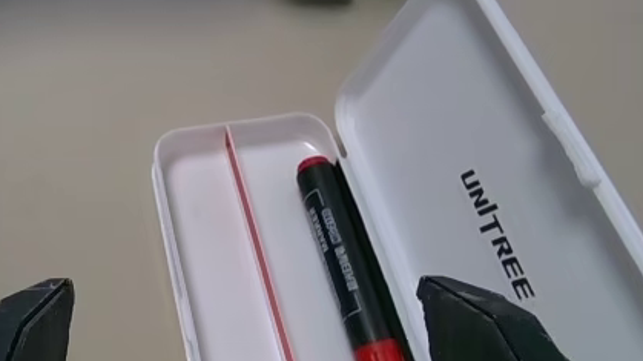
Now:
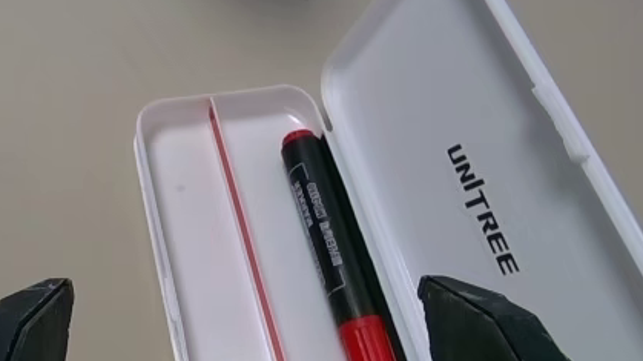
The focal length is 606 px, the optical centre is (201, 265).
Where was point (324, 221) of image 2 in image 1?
[339, 247]
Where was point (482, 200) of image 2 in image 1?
[496, 225]
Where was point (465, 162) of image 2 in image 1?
[478, 187]
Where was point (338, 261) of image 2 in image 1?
[353, 286]
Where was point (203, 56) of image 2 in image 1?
[219, 85]
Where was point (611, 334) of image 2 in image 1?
[628, 358]
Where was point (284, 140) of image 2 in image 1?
[299, 167]
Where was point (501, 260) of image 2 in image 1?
[516, 284]
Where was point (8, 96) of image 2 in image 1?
[30, 126]
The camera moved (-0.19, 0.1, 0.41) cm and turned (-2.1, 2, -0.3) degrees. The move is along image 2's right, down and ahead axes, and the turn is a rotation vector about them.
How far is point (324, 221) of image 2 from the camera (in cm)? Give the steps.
Match in image 1: (339, 247)
Lens distortion: small
With the camera's turn undone = (339, 247) rotated by (2.1, -2, 0.3) degrees = (317, 226)
Disparity in x = 317 - 324 = -7 px, too small to triangulate
Estimated depth ≈ 24.6 cm
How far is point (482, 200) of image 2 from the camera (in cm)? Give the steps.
Match in image 1: (496, 225)
Lens distortion: small
With the camera's turn undone = (496, 225) rotated by (2.1, -2, 0.3) degrees = (471, 205)
Disparity in x = 471 - 482 = -11 px
Pixels from centre = 471 - 201 = 270 px
Depth = (focal length · move right - pixels from centre · move ahead) / disparity = (606 · (-0.19) - 270 · 0.41) / (-11) = (-115.14 - 110.7) / (-11) = -225.84 / (-11) = 20.5 cm
